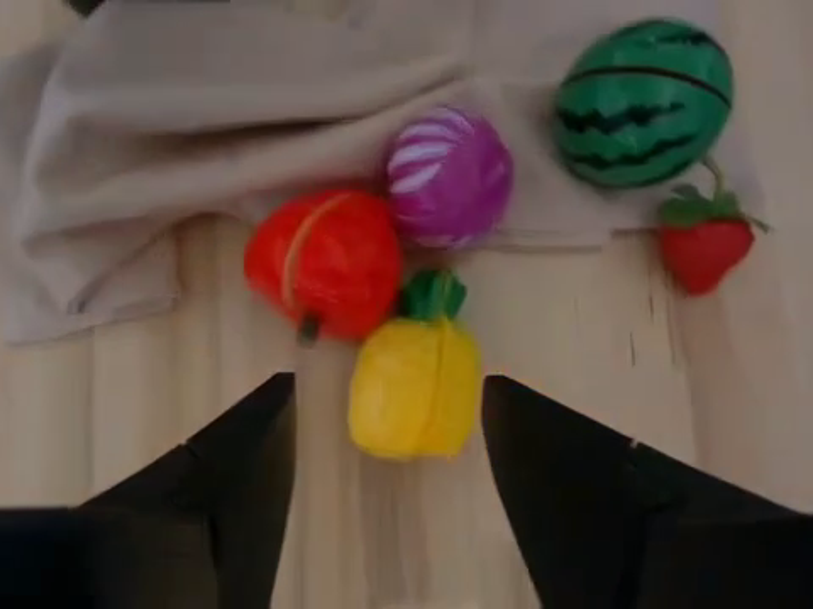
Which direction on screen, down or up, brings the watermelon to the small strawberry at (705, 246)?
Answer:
down
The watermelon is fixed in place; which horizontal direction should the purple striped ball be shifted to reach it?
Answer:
right
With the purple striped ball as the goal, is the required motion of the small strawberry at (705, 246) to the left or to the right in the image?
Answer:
left
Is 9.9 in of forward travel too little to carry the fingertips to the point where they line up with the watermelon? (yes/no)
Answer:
no
